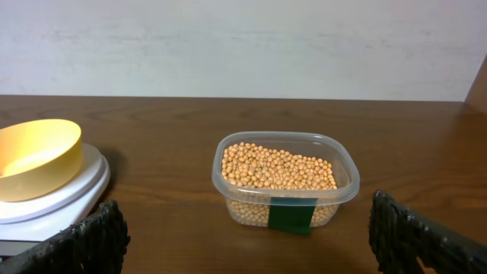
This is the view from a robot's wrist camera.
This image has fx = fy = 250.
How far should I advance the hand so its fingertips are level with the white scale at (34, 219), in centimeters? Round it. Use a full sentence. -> Along where the gripper points, the separation between its tips and the white scale at (34, 219) is 13 centimeters.
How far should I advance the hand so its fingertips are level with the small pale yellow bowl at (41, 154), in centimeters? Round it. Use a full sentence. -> Along where the gripper points, the separation between its tips and the small pale yellow bowl at (41, 154) is 21 centimeters.
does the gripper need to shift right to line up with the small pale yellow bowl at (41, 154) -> no
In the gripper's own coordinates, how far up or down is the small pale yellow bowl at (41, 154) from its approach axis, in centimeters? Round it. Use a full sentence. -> The gripper's vertical error to the small pale yellow bowl at (41, 154), expressed in its own frame, is 9 centimeters down.
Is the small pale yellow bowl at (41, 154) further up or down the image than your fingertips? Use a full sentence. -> In the image, the small pale yellow bowl at (41, 154) appears further up.
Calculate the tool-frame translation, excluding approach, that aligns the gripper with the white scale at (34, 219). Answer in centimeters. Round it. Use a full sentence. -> The alignment correction needed for the white scale at (34, 219) in the tool frame is 22 centimeters to the left and 12 centimeters down.
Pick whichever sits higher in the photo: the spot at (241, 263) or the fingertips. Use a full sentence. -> The fingertips are higher in the photo.
